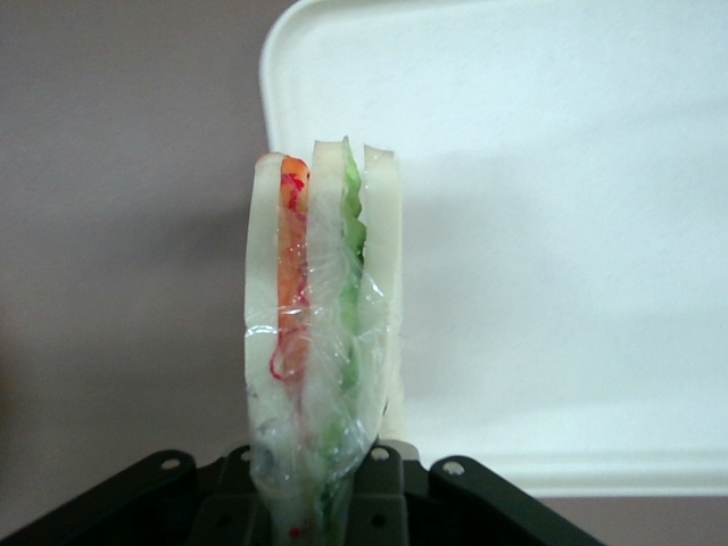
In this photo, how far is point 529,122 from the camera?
209mm

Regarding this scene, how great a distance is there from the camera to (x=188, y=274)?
0.249 meters

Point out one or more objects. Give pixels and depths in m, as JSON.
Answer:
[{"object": "sandwich", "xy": [324, 341], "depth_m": 0.114}]

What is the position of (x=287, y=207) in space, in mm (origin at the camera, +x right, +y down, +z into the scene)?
(-23, -20, 125)

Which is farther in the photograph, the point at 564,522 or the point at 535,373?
the point at 535,373

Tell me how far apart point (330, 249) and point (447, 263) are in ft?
0.398

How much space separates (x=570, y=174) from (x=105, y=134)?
240 mm

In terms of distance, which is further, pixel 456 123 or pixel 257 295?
pixel 456 123

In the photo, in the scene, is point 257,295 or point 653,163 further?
point 653,163

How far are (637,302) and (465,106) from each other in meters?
0.132

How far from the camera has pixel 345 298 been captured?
11.8cm

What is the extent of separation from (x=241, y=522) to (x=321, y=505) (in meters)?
0.023

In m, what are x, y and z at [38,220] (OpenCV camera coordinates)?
(-0.188, -0.034, 0.250)

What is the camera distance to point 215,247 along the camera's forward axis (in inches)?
9.58

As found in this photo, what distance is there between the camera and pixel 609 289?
22.5 cm

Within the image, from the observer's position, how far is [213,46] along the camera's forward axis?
21.6 centimetres

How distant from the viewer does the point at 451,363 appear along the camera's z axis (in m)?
0.244

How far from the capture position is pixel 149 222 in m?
0.244
